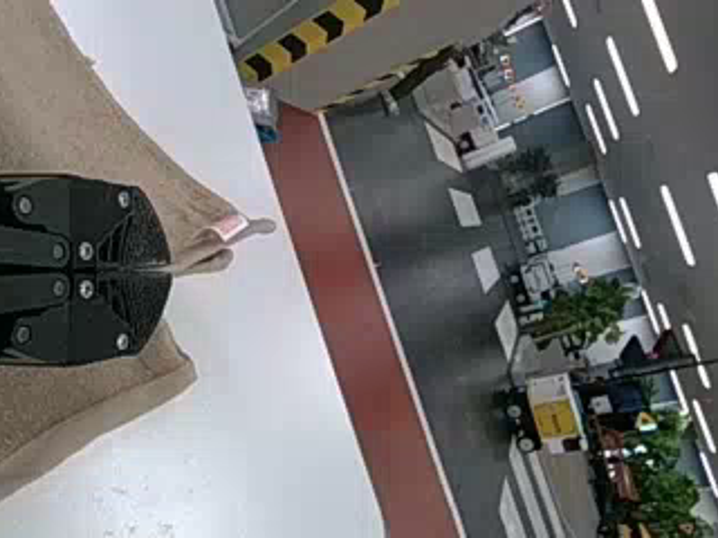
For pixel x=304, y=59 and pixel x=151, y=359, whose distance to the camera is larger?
Pixel x=304, y=59.
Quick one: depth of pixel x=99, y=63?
1.2 ft.
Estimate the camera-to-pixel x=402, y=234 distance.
13.4 ft.
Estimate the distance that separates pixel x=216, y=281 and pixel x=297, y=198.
7.3 ft.
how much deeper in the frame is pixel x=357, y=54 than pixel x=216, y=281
6.4 ft.
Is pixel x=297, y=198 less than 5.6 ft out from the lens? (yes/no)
No.
